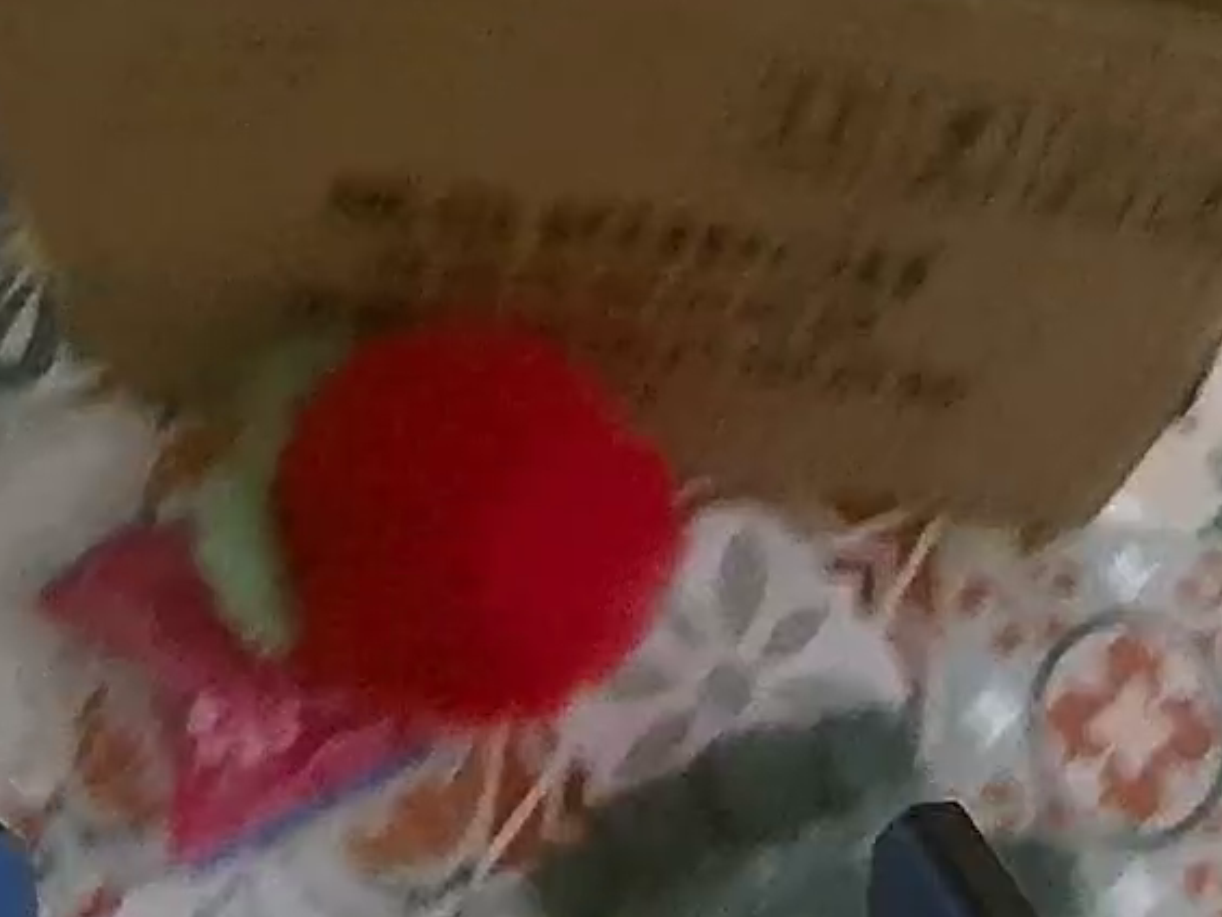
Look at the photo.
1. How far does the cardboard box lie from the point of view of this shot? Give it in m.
Seen from the camera, the cardboard box lies at a depth of 0.192 metres.
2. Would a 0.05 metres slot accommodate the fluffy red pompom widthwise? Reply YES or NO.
NO.
